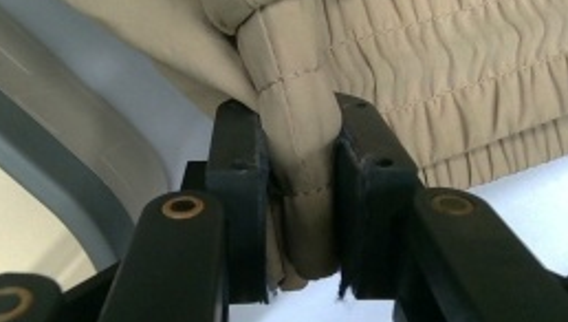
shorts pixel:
(x=516, y=23)
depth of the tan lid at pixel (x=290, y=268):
not in this picture
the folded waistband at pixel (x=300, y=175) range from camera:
9.4 centimeters
